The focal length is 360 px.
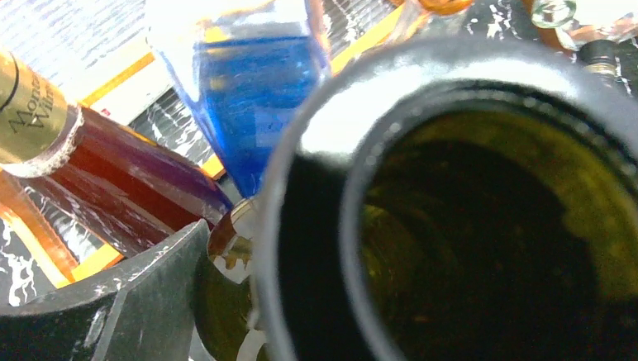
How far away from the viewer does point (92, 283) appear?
0.082 meters

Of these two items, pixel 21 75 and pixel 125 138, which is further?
pixel 125 138

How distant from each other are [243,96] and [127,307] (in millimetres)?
85

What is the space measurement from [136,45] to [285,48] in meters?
0.177

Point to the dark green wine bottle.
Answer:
[500,258]

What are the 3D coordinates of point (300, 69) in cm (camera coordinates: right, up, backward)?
(-0.7, 3.9, -12.8)

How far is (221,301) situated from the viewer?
0.105 meters

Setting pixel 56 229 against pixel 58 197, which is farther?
pixel 56 229

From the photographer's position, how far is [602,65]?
0.332 m

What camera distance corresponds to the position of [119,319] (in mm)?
76

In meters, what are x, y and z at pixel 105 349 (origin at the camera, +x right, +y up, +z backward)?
(-0.044, -0.035, -0.071)

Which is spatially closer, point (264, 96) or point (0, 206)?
point (264, 96)

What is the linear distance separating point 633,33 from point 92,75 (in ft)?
1.627

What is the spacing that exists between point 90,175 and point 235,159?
0.069 m

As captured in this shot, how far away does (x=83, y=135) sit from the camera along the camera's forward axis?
121mm

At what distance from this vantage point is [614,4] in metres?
0.370

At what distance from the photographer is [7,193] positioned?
31.9 cm

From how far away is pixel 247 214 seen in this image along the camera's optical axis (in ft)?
0.386
